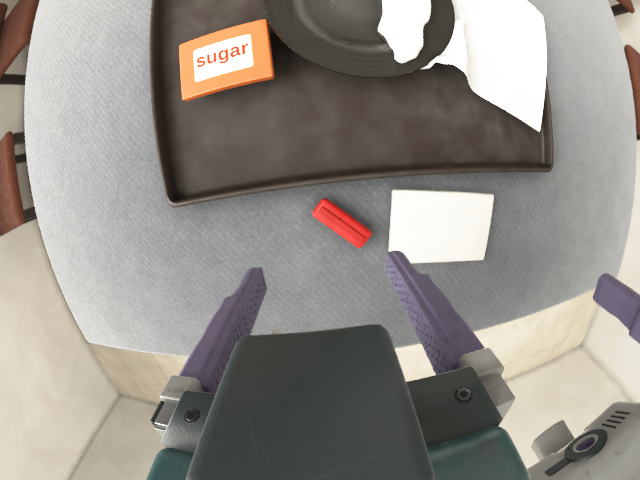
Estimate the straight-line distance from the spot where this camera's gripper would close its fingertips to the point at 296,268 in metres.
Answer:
0.147

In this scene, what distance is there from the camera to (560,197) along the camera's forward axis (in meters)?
0.269

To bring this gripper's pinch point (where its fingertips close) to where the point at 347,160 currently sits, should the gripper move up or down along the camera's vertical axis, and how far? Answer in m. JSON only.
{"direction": "up", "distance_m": 0.105}

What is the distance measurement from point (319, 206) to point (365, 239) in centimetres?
6.2

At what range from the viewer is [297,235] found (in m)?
0.296

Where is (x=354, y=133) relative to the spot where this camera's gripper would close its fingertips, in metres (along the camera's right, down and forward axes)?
(0.033, -0.133, 0.087)

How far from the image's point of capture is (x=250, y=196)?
282 millimetres

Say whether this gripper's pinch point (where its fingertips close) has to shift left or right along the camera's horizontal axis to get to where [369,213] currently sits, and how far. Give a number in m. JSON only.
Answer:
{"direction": "right", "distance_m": 0.053}

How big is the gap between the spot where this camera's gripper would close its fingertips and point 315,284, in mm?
154

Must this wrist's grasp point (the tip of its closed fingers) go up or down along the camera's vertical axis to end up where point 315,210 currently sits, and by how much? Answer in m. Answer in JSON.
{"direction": "up", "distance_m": 0.052}

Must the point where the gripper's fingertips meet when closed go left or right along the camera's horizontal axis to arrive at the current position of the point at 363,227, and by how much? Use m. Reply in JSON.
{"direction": "right", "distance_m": 0.044}

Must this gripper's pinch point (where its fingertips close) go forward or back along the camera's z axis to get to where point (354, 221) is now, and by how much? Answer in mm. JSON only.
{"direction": "forward", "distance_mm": 109}

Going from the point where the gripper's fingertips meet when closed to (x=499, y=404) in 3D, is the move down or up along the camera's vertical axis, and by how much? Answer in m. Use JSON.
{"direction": "down", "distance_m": 0.025}

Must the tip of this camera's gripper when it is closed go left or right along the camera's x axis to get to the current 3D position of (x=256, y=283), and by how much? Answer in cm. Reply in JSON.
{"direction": "left", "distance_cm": 4.1}

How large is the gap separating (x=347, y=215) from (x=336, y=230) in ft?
0.067

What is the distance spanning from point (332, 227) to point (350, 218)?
2.2 cm

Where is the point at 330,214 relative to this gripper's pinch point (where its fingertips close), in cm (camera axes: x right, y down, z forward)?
(0.8, -4.7, 10.3)

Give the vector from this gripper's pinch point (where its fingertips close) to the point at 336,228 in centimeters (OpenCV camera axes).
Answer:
(1.5, -3.3, 11.1)

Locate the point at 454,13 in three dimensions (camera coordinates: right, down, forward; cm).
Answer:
(14.3, -24.1, 17.2)

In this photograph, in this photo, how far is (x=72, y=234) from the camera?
30.1 cm
